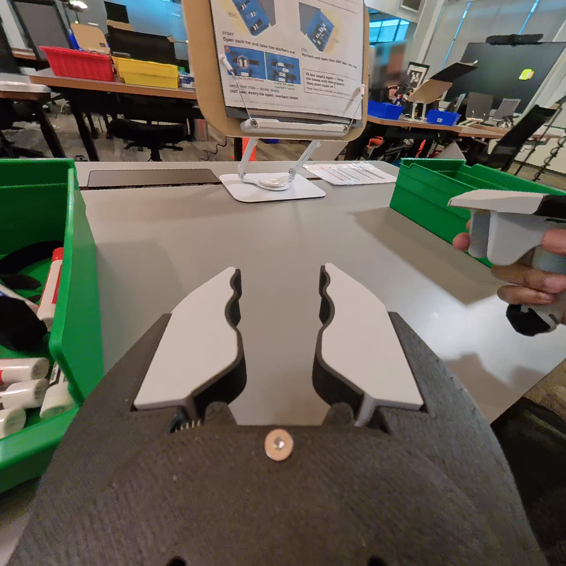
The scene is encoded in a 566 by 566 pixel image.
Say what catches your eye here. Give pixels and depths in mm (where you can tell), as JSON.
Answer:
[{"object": "document stand", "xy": [275, 183], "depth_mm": 559}, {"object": "paper sheet", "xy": [349, 173], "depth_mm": 742}, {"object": "green bin", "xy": [76, 275]}, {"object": "dark strip", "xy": [150, 177], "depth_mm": 523}, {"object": "grey table", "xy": [275, 233], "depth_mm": 408}]

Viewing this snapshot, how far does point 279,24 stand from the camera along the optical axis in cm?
37.3

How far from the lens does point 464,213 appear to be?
0.415m

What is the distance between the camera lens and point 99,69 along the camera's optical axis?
124.3 centimetres

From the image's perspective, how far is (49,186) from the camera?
26.7 cm

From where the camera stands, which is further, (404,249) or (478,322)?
(404,249)

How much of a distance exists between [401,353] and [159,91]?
5.857 ft

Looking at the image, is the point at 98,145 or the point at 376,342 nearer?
the point at 376,342

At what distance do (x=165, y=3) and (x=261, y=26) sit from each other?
663.6cm

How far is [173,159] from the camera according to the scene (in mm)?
2857

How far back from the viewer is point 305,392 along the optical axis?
0.670 ft

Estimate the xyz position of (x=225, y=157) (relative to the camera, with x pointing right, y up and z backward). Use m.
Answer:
(-0.778, 1.693, -3.205)

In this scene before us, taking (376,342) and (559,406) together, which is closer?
(376,342)

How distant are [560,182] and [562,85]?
200.7 cm

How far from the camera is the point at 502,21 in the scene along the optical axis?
4813 mm

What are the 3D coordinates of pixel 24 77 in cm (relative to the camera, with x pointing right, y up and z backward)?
(-156.0, 124.3, -143.4)

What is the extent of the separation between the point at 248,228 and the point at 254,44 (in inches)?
10.83

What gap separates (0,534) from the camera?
4.98 inches
